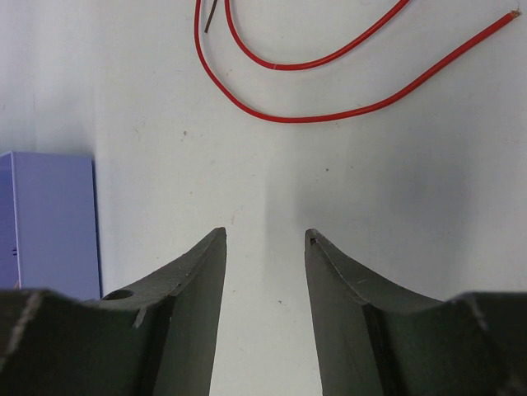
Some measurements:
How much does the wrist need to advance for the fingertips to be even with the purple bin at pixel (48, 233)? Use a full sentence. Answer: The approach-axis offset between the TCP and the purple bin at pixel (48, 233) is 3.5 inches.
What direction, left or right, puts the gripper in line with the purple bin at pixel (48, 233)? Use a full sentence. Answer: The purple bin at pixel (48, 233) is positioned to the gripper's left.
